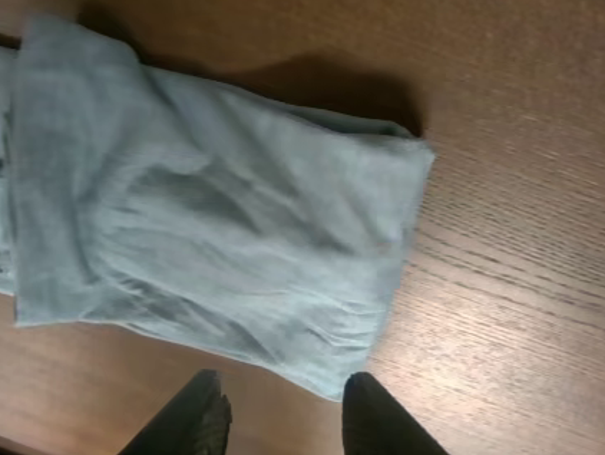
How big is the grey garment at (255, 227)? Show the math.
Actual size ≈ 20.4 cm
Endpoints: (9, 163), (402, 266)
Size in the image = √((402 − 9)² + (266 − 163)²) = 406 px
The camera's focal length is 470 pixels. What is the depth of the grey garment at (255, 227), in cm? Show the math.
Distance from the camera = focal length × actual size ÷ size in the image = 470 × 20.4 ÷ 406 = 23.6 cm
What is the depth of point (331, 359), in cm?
28.0
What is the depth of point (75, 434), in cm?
38.7
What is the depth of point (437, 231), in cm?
24.5
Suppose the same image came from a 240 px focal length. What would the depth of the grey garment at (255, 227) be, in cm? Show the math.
Distance from the camera = focal length × actual size ÷ size in the image = 240 × 20.4 ÷ 406 = 12.1 cm
